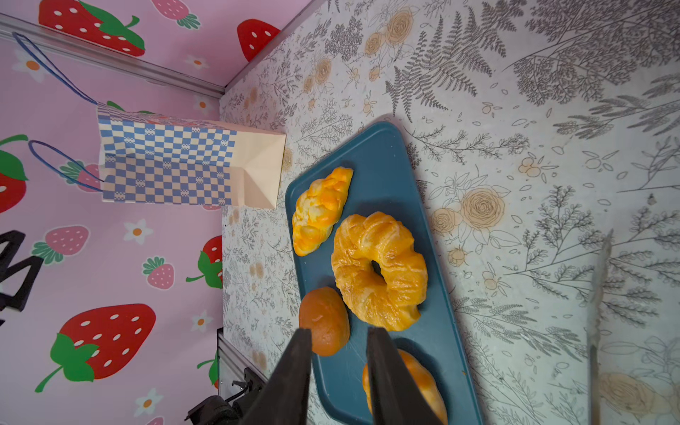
Would the hand remain short of the dark blue tray near (x=383, y=189) following a 11 cm forward move along its axis? True or false?
True

Does the TCP fall short of the paper bag near (x=168, y=160) after 50 cm along its heading? True or false?
False

Is the paper bag near (x=168, y=160) left or right of the gripper, and by how much (centimetres)? Digits only. Use signs: + is right.
-28

Estimate how far the dark blue tray near (x=383, y=189) sits to the left or right of the gripper tips. I need it in centimetres. Digits only. Use signs: + is right.
6

